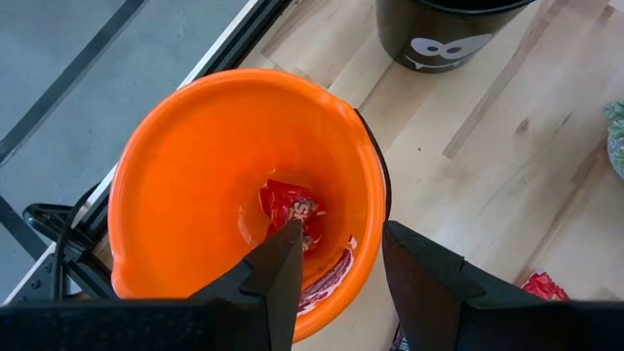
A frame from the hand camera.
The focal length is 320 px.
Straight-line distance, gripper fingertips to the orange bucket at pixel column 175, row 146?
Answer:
16.2cm
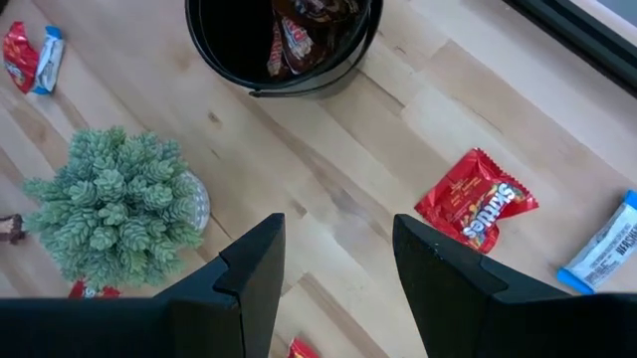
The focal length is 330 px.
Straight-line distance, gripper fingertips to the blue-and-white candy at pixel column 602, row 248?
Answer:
26.9cm
